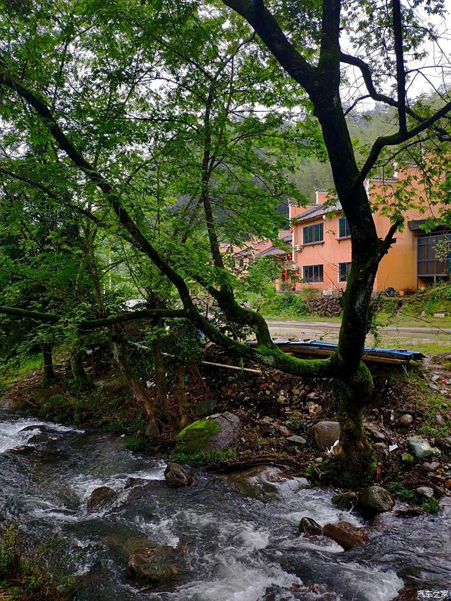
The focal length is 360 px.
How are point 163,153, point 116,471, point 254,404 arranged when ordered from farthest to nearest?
point 254,404 → point 116,471 → point 163,153

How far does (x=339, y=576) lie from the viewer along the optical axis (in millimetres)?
4160

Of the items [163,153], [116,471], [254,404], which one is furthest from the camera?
[254,404]

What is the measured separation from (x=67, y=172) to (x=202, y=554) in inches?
215

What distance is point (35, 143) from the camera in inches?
175

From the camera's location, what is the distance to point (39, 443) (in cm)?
869

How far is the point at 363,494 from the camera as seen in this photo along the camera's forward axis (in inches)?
215

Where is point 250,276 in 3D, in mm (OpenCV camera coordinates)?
(477, -447, 6676)

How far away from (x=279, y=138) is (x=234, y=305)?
2.95 meters

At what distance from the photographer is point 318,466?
249 inches

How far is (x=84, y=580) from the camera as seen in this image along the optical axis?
419 cm

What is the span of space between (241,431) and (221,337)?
287 cm

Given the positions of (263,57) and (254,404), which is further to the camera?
(254,404)

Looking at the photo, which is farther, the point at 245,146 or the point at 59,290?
the point at 59,290

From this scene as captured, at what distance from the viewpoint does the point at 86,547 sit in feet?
16.0

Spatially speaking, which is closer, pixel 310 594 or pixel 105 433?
pixel 310 594

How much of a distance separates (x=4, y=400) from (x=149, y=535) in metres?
9.34

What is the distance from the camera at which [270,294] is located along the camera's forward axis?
6.72m

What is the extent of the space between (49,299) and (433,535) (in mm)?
8385

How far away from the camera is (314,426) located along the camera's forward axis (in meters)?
7.08

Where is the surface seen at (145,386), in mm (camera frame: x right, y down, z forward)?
(-2280, 2456, 10211)

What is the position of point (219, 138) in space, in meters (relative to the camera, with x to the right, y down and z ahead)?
(-0.10, -2.62, 5.75)

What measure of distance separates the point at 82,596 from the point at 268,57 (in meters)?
7.59
